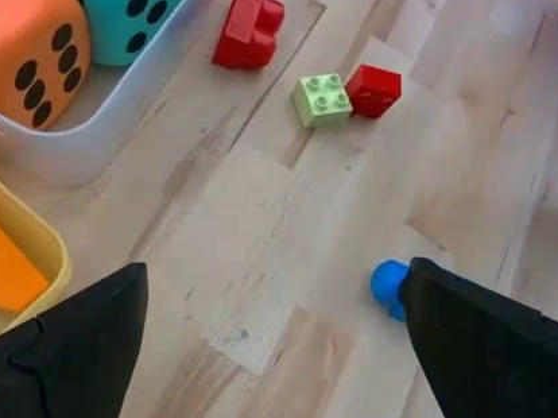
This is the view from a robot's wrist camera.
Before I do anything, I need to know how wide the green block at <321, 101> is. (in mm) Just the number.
36
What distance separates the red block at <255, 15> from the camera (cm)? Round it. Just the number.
31
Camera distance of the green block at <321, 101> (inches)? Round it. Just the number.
12
